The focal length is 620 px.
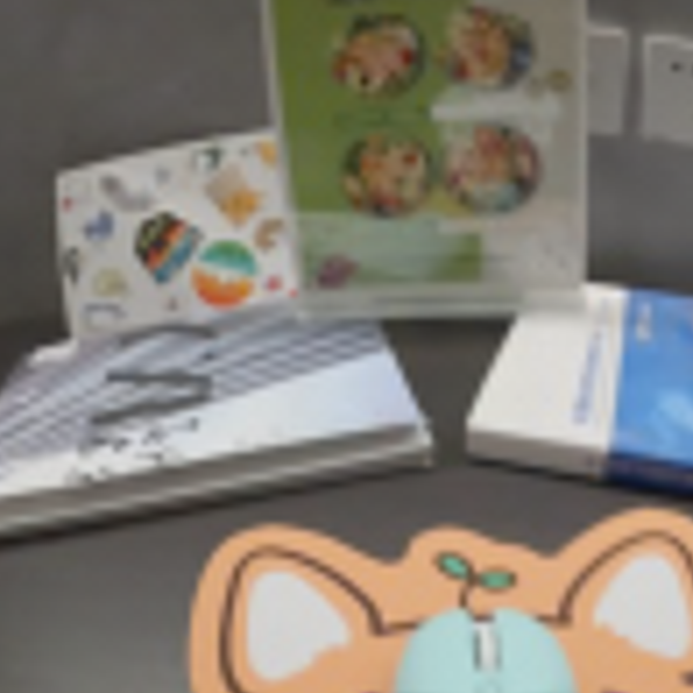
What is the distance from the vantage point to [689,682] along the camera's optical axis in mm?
170

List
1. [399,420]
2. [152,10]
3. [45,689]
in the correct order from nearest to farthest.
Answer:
1. [45,689]
2. [399,420]
3. [152,10]

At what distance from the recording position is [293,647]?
0.213 metres

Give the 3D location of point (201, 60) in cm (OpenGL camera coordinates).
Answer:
(-13.2, 24.5, -47.3)

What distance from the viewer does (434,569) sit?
0.242 metres

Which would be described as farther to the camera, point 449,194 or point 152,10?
point 152,10

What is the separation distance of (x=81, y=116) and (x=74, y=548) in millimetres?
403

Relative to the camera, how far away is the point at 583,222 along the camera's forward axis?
40.3 centimetres

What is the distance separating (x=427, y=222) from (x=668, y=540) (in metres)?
0.270

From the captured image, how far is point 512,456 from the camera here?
0.299 meters

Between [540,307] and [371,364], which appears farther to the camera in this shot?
[540,307]

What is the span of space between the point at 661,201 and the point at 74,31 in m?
0.544

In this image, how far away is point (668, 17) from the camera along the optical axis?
0.388 meters

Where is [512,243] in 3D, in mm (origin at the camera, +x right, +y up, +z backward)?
(113, 75, -422)

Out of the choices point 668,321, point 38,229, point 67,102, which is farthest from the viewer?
point 38,229

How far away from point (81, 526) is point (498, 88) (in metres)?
0.360

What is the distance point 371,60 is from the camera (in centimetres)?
38.4

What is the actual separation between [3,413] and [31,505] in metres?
0.131

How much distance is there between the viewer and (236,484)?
0.990ft

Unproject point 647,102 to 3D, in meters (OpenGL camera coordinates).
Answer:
(0.220, 0.204, -0.420)

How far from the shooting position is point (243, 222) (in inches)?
19.58

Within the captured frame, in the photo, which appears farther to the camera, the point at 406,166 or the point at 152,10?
the point at 152,10

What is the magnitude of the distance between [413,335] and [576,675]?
29.7 cm
